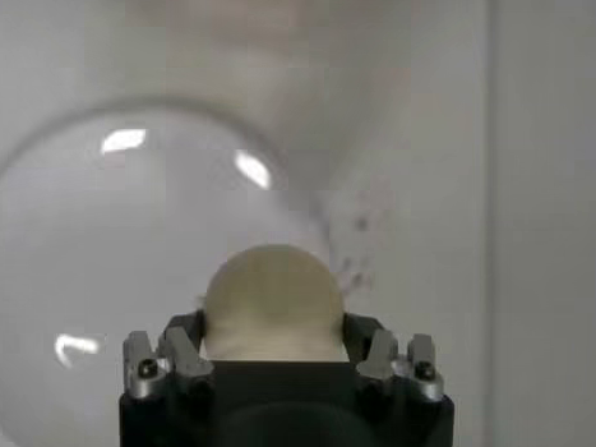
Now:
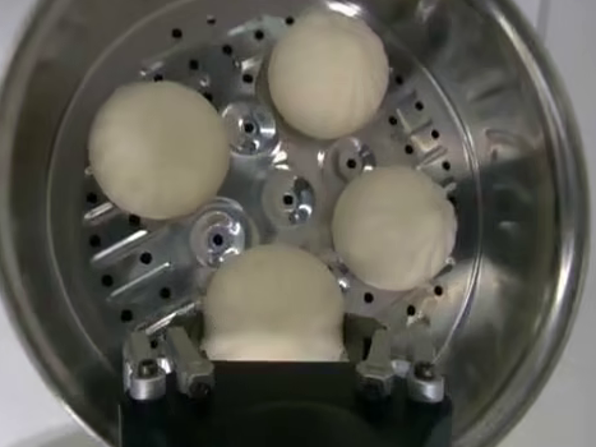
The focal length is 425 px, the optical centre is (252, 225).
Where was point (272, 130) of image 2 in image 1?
out of view
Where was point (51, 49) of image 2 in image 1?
out of view
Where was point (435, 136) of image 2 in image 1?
out of view
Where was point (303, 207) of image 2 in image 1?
out of view
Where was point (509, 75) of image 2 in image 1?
out of view
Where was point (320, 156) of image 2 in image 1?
out of view
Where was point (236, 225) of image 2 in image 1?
out of view
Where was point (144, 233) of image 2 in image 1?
out of view
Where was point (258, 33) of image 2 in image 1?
out of view
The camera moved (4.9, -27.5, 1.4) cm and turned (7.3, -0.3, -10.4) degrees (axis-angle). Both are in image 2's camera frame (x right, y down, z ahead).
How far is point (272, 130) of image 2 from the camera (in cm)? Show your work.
In image 1: out of view, so can't triangulate
Depth ~ 26.7 cm
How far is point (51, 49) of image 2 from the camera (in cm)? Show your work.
In image 1: out of view, so can't triangulate
Depth ~ 18.9 cm
